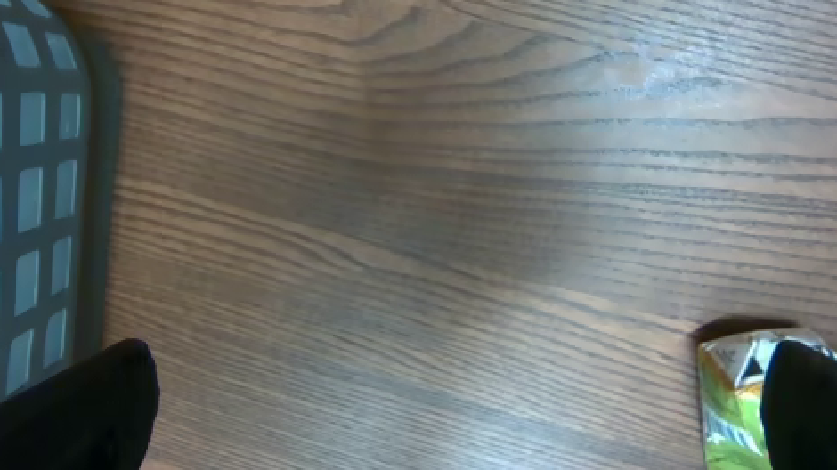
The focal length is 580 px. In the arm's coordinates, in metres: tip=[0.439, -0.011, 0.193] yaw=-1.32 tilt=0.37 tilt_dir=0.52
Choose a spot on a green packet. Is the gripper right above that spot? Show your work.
Green packet: at (734, 356)
Where the gripper would land: (486, 195)
Gap right in the picture: about 0.122 m
Gap up in the picture: about -0.075 m
Picture right, in the arm's axes = (cos(yaw), sin(yaw)) = (cos(-1.32), sin(-1.32)) = (0.248, -0.969)
Picture up, in the arm's axes = (-sin(yaw), cos(yaw)) = (0.969, 0.248)
Move = gap right * picture right + gap up * picture up = 0.122 * (0.248, -0.969) + (-0.075) * (0.969, 0.248) = (-0.042, -0.137) m
Target = tip + move = (0.439, -0.011) + (-0.042, -0.137) = (0.397, -0.148) m
Length of the move = sqrt((-0.042)^2 + (-0.137)^2) = 0.143 m
Lined up (within 0.02 m)? 0.143 >= 0.02, so no
